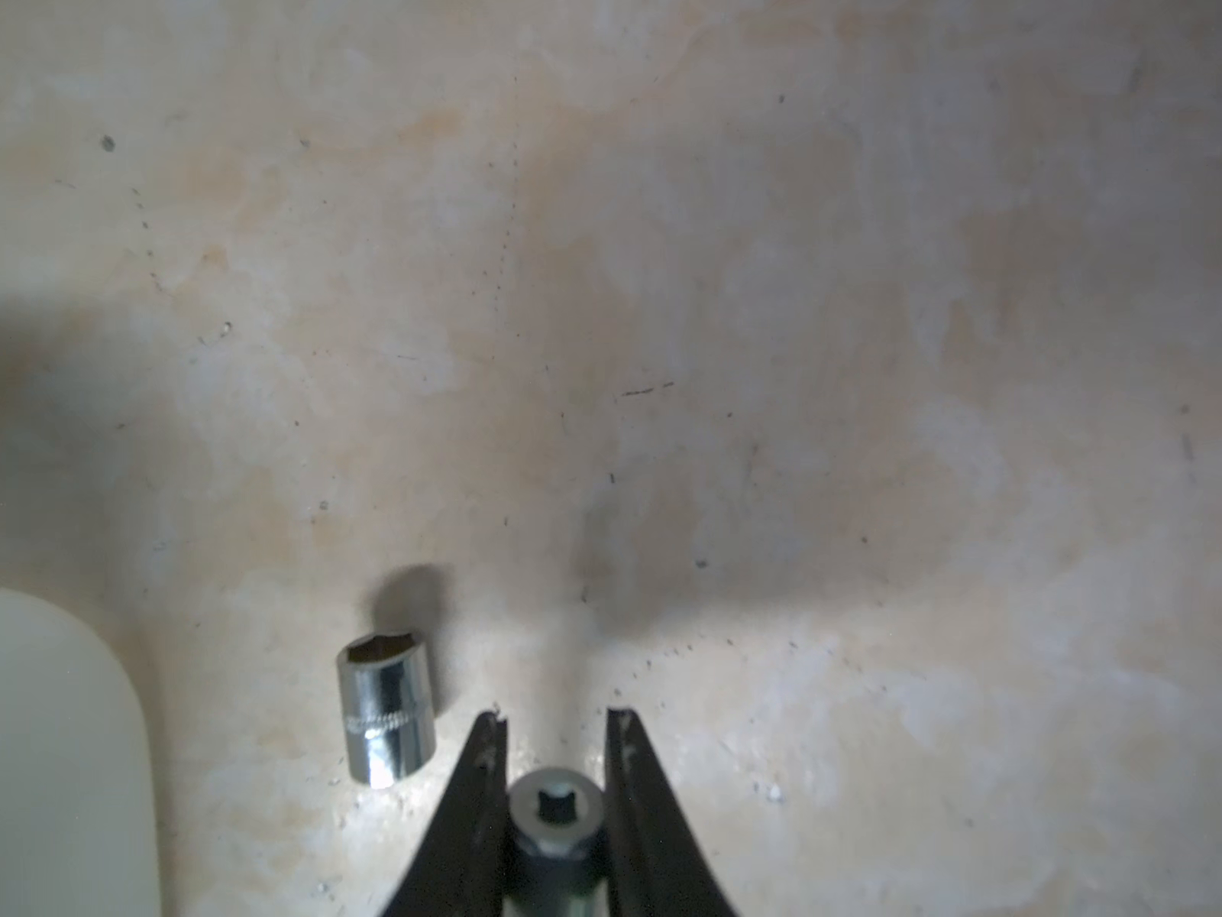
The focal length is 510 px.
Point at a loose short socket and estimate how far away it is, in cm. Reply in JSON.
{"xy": [386, 710], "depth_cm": 11.3}
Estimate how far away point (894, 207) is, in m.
0.121
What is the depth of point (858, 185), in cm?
12.1
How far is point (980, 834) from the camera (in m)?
0.127
